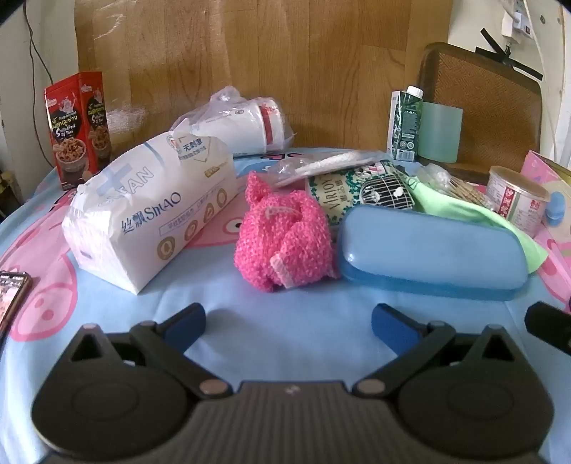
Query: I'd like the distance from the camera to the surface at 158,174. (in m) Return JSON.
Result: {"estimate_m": 0.162}
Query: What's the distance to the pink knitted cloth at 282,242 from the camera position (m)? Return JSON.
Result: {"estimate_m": 0.138}
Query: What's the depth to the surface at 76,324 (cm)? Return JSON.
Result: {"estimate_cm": 12.5}
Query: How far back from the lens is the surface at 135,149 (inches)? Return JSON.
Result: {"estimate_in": 6.2}
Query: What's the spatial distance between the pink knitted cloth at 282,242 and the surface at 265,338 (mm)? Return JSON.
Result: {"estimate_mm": 51}
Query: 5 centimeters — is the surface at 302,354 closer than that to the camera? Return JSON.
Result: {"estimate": false}
